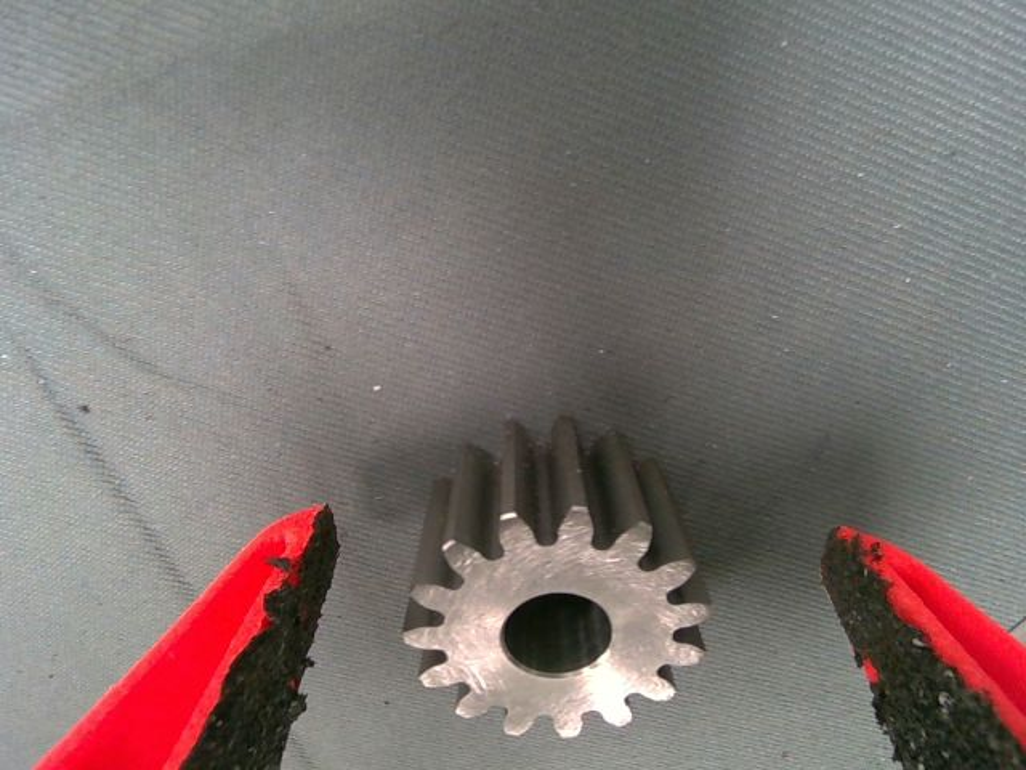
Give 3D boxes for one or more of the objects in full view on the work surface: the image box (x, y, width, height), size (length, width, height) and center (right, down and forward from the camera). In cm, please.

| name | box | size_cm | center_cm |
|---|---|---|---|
| silver metal gear | [404, 417, 305, 321] | [4.0, 3.9, 2.6] | [0.6, 2.8, 9.6] |

